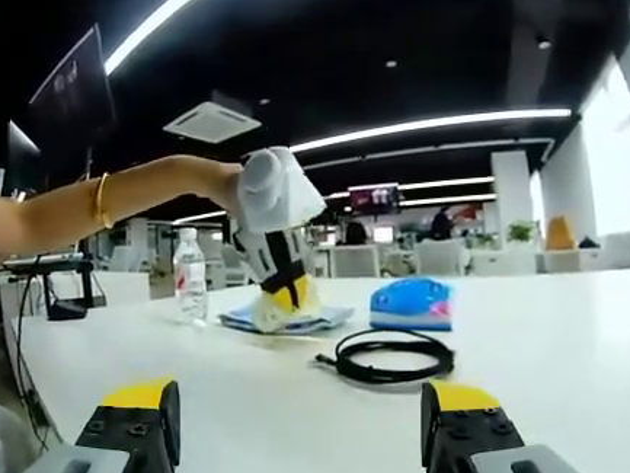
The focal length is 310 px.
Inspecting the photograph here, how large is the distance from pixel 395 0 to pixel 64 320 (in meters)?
3.054

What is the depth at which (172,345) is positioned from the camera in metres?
0.392

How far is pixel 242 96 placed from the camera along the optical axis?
142.85 inches

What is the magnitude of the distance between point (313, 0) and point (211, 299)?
102.09 inches

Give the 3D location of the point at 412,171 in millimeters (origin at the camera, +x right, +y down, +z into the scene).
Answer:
(1830, -1227, 5525)

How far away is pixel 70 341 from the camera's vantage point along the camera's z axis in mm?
355

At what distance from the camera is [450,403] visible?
3.23 inches

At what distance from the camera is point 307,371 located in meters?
0.308

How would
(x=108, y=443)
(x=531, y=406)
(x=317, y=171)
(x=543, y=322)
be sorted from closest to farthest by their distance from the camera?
(x=108, y=443), (x=531, y=406), (x=543, y=322), (x=317, y=171)

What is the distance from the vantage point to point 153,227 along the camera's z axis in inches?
202.75

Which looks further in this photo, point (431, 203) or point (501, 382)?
point (431, 203)

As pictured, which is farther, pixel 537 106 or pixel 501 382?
pixel 537 106

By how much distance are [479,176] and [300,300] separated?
5831 millimetres

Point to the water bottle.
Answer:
[189,294]

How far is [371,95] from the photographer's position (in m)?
3.793

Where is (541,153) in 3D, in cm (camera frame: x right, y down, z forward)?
(442.7, -164.1, 467.8)

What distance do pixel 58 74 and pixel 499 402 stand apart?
135.3 cm

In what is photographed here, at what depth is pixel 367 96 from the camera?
12.575 feet
